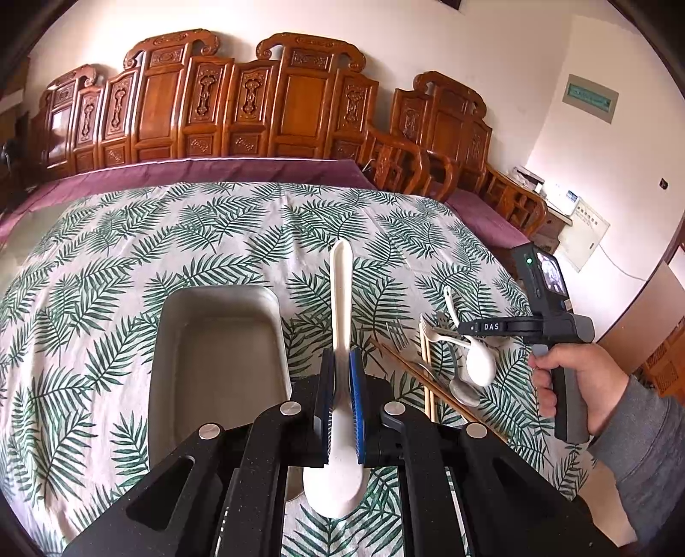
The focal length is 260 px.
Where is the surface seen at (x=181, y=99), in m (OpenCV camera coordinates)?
(-0.727, -0.869, 0.781)

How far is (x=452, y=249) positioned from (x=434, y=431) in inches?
21.33

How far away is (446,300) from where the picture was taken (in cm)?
40.6

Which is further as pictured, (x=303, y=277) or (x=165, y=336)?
(x=303, y=277)

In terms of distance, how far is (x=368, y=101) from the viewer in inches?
40.75

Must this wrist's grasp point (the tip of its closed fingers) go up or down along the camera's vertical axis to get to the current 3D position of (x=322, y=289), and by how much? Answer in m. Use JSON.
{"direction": "up", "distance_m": 0.037}

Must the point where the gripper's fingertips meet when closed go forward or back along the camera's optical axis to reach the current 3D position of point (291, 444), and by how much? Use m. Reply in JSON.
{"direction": "back", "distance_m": 0.061}

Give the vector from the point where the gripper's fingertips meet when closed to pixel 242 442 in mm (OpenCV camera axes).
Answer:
(-31, 13, -61)

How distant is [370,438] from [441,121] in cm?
156.3

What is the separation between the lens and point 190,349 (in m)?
0.245

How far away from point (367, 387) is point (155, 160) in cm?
135.0

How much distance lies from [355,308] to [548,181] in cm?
197.3

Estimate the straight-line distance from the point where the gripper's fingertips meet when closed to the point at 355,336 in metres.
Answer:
0.188

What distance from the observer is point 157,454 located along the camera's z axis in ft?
0.437

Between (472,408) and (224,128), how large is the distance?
4.240 feet

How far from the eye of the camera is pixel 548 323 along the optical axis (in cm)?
19.0

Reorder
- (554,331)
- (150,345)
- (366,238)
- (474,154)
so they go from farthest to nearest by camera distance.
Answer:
(474,154) → (366,238) → (150,345) → (554,331)

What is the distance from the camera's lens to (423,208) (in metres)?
0.674

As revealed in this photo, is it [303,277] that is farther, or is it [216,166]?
[216,166]

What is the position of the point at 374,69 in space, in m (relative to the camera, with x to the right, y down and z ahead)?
(0.161, -1.112, 0.965)

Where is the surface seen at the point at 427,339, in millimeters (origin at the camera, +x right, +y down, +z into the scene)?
(113, 62, 332)

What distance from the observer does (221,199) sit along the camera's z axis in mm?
482

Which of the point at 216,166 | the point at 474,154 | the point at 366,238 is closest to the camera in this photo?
the point at 366,238

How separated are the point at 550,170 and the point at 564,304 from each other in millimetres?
1912

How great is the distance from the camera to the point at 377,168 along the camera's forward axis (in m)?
1.021

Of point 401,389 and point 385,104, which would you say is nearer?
point 401,389

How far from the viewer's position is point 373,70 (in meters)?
0.969
